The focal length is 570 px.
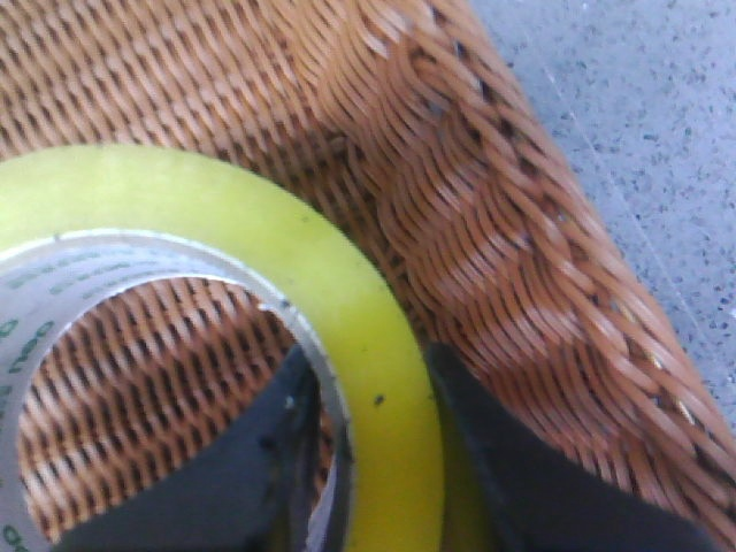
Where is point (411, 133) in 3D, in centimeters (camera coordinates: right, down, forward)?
(1.2, -3.2, 15.4)

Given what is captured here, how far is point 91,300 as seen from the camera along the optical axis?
0.147 metres

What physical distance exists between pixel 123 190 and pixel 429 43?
0.255 ft

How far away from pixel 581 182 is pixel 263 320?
114 millimetres

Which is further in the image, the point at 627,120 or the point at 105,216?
the point at 627,120

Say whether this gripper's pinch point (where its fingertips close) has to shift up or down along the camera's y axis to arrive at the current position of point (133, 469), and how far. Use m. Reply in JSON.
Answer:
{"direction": "down", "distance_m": 0.033}

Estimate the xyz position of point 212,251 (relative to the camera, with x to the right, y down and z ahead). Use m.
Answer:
(-0.027, 0.000, 0.097)

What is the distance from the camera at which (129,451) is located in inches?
6.88

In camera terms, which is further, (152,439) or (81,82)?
(81,82)

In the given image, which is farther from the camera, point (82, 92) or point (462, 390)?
point (82, 92)

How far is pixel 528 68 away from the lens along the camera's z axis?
0.199 m

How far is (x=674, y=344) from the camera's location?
0.117m

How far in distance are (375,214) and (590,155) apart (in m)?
0.077

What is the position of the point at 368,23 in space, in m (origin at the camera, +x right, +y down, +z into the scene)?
(0.000, -0.060, 0.150)

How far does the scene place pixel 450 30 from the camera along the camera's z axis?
0.130 m

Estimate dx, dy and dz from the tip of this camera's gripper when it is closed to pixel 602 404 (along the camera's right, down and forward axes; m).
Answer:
(0.054, 0.002, 0.015)

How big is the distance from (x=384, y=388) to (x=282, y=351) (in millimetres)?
81

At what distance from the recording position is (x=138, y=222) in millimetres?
96

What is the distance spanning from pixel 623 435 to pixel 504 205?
0.058m

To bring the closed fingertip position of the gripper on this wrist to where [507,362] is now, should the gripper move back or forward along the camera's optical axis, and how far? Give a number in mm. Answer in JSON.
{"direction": "forward", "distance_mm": 36}

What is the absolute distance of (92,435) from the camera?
0.176 m

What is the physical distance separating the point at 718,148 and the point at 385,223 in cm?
11.4

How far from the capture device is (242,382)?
0.580ft

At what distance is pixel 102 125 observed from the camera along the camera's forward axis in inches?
7.61

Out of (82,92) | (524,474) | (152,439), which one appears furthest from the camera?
(82,92)

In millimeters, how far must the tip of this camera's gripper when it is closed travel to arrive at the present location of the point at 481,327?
52

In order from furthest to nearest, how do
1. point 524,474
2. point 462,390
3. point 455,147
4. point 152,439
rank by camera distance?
1. point 152,439
2. point 455,147
3. point 462,390
4. point 524,474
